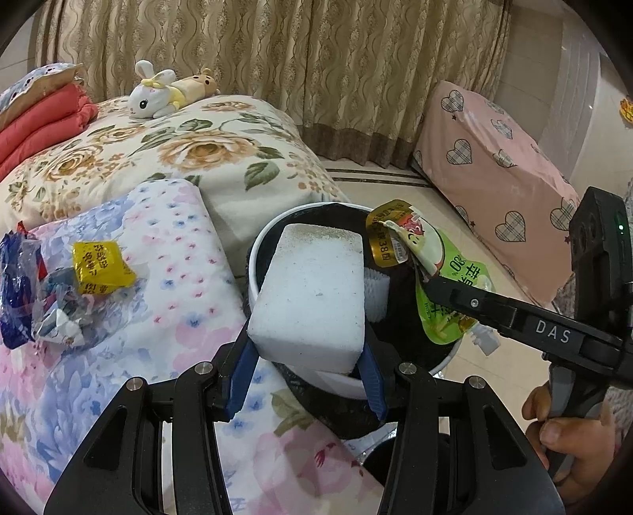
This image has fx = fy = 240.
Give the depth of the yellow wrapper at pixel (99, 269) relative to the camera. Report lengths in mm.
It's about 151 mm away.
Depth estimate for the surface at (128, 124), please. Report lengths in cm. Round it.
The surface at (128, 124) sits about 46 cm away.
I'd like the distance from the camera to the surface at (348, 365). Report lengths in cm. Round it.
10 cm from the camera.
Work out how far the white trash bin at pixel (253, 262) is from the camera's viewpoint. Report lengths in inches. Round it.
Maybe 7 in.
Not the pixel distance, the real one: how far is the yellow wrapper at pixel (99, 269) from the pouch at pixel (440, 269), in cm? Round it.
Straight line: 27 cm.
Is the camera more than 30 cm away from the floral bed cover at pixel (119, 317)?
No.
